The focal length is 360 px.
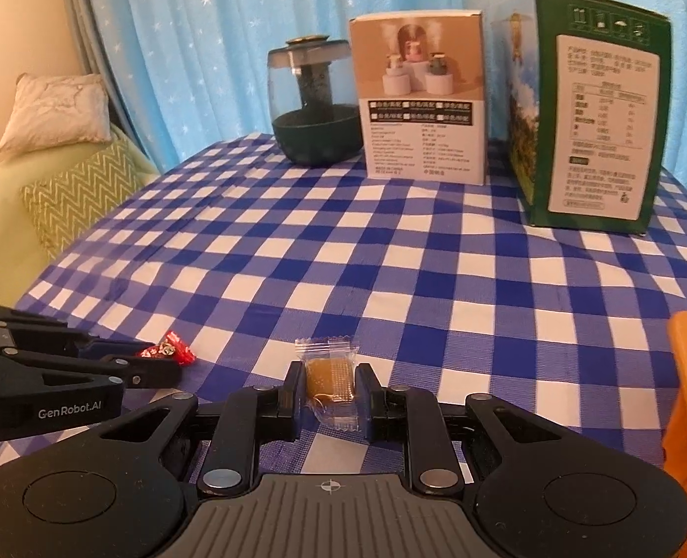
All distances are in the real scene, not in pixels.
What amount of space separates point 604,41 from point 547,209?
15.5 cm

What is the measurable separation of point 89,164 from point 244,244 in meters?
0.986

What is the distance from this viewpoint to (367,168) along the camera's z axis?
1.348 ft

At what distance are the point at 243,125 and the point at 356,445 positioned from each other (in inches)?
35.99

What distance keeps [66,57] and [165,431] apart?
1728 millimetres

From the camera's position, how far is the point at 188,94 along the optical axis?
3.157 ft

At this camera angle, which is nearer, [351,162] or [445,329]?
[445,329]

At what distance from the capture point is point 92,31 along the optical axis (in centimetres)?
88.9

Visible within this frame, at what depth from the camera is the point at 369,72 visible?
0.338m

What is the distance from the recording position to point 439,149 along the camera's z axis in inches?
14.23

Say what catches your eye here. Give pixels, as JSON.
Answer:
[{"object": "clear-wrapped brown sweet", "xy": [329, 375]}]

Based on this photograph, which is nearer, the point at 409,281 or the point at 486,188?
the point at 409,281

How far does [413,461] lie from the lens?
0.204 feet

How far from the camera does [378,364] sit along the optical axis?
8.27 inches

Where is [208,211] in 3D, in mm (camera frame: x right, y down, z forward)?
(-154, -78, 401)

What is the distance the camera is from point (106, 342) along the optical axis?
18.7 cm

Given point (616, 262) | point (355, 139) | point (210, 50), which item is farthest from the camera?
point (210, 50)

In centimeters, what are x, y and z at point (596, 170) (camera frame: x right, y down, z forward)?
(20.9, -9.0, 24.5)
